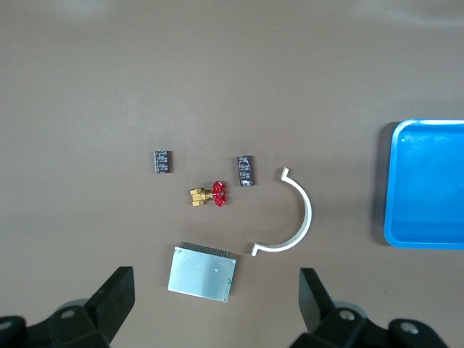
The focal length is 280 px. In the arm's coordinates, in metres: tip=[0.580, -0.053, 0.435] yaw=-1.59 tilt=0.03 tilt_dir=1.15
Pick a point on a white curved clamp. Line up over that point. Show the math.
White curved clamp: pixel (293, 241)
Where the gripper would land: (234, 190)
Error right in the image ≈ 0.122 m
Error up in the image ≈ -0.107 m
Image right, in the arm's axes = (cos(yaw), sin(yaw)) = (cos(-1.59), sin(-1.59)) = (-0.019, -1.000)
Image up, in the arm's axes = (-sin(yaw), cos(yaw)) = (1.000, -0.019)
Move = error right × image right + error up × image up = 0.122 × (-0.019, -1.000) + (-0.107) × (1.000, -0.019) = (-0.109, -0.120) m
Target = tip + move = (0.580, -0.053) + (-0.109, -0.120) = (0.471, -0.173) m
Length of the move = √((-0.109)² + (-0.120)²) = 0.162 m
Lined up to begin with (within 0.02 m)? 0.162 ≥ 0.02, so no
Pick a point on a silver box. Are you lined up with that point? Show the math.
Silver box: pixel (201, 270)
Where the gripper would land: (234, 190)
Error right in the image ≈ -0.071 m
Error up in the image ≈ -0.161 m
Image right, in the arm's axes = (cos(yaw), sin(yaw)) = (cos(-1.59), sin(-1.59)) = (-0.019, -1.000)
Image up, in the arm's axes = (-sin(yaw), cos(yaw)) = (1.000, -0.019)
Move = error right × image right + error up × image up = -0.071 × (-0.019, -1.000) + (-0.161) × (1.000, -0.019) = (-0.160, 0.074) m
Target = tip + move = (0.580, -0.053) + (-0.160, 0.074) = (0.420, 0.021) m
Length of the move = √((-0.160)² + 0.074²) = 0.176 m
Lined up (within 0.02 m)? 0.176 ≥ 0.02, so no
